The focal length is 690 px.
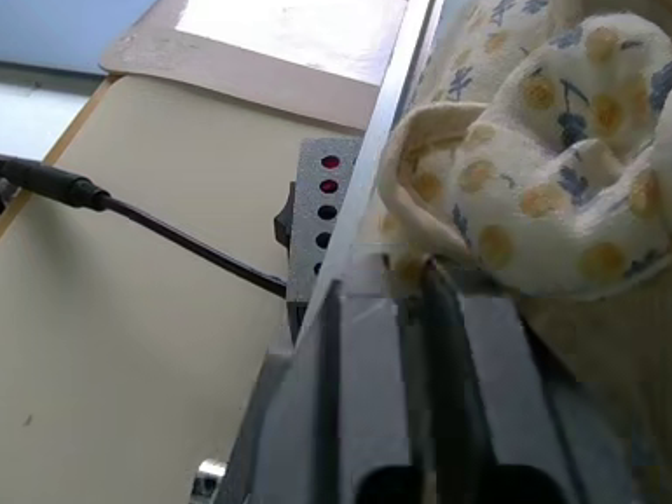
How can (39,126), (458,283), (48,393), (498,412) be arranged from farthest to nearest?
1. (39,126)
2. (48,393)
3. (458,283)
4. (498,412)

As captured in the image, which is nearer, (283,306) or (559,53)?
(559,53)

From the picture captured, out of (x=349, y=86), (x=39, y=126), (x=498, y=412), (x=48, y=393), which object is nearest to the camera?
(x=498, y=412)

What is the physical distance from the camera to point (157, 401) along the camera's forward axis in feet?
0.67

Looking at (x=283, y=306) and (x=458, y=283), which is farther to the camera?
(x=283, y=306)

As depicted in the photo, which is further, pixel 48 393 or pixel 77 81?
pixel 77 81

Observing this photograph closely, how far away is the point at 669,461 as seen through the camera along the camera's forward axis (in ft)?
0.34

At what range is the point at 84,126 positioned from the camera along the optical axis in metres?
0.27

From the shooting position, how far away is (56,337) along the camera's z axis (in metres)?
0.22

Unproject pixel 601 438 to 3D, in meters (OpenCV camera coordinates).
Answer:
(0.025, 0.018, 0.064)

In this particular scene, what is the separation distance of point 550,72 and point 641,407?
0.172 ft

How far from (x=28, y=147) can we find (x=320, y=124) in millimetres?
183

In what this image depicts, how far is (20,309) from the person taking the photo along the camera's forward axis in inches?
8.73

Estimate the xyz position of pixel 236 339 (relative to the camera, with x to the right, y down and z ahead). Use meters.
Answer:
(-0.031, 0.027, 0.215)

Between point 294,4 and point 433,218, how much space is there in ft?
0.76

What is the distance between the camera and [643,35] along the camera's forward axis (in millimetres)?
84

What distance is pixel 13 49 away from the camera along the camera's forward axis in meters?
0.39

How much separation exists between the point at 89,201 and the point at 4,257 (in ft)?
0.13

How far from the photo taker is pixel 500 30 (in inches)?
5.00

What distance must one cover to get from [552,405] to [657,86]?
4.1cm

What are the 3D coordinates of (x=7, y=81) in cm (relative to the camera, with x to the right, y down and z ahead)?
(-18.2, -9.5, 38.3)

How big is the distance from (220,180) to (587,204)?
188 mm

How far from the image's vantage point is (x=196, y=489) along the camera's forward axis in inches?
6.79
